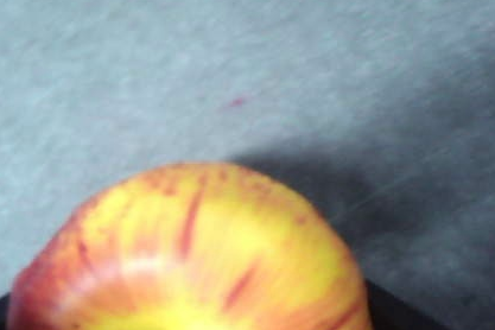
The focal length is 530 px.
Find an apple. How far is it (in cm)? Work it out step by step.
Location: (189, 321)
Endpoints: (8, 310), (367, 310)
Size in pixels = 367 − 8 = 359 px
Physical size ≈ 6.1 cm
Distance = focal length × physical size / size in pixels = 530 × 6.1 / 359 = 9.0 cm
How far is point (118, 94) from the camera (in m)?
0.15
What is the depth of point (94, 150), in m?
0.15
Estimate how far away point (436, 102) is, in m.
0.14
